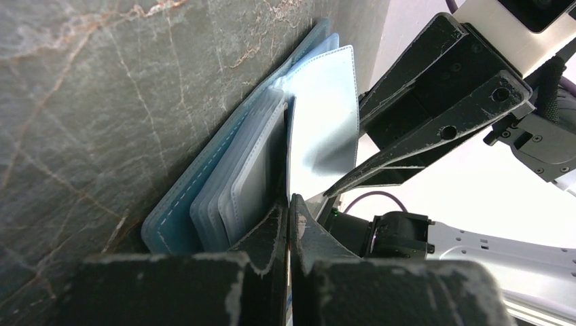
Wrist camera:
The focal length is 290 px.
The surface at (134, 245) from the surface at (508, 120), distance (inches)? 11.0 in
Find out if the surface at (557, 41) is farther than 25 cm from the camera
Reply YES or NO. NO
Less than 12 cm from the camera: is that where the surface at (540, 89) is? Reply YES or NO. NO
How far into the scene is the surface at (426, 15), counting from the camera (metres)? 0.559 m
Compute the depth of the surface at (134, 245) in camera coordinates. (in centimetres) 8.0 cm
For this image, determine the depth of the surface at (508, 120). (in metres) 0.239 m
